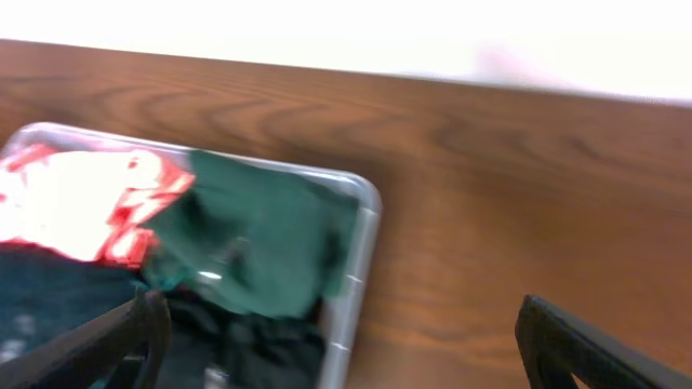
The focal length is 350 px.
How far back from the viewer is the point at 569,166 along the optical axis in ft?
1.406

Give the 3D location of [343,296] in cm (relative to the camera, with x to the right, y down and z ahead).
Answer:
(0.0, 8.2, 27.6)

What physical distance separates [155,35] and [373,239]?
1.490 feet

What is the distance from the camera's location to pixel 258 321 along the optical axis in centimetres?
28.2

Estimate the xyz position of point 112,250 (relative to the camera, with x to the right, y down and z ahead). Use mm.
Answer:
(-206, 51, 311)

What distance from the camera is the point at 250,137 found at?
497mm

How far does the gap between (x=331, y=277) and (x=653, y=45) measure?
42.0cm

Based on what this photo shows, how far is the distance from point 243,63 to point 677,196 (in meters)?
0.598

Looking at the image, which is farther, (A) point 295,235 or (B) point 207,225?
(B) point 207,225

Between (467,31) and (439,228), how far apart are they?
0.232 metres

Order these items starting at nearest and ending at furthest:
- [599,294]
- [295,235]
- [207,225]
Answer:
[295,235], [207,225], [599,294]

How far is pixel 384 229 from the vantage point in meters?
0.427

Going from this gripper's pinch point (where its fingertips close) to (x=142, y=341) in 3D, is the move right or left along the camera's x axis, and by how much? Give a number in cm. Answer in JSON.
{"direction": "left", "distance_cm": 4.7}

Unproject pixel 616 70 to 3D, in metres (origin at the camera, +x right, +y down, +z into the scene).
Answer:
(0.325, -0.145, 0.412)

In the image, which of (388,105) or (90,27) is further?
(90,27)

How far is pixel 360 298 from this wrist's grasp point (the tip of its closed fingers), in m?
0.318

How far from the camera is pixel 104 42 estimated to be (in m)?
0.580

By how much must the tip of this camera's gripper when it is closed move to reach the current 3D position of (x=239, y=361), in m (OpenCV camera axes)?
(-0.079, 0.095, 0.173)

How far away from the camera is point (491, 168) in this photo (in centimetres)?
44.0

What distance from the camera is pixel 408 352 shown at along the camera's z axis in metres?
0.374

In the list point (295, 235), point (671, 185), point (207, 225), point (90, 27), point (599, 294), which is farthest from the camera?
point (90, 27)

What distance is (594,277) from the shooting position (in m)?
0.381

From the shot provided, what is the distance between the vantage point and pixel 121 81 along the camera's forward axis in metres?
0.564

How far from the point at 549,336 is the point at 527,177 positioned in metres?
0.395

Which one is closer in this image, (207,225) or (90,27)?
(207,225)

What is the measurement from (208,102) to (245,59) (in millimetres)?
88

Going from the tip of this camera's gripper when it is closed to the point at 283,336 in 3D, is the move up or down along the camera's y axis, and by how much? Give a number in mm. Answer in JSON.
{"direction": "down", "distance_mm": 77}
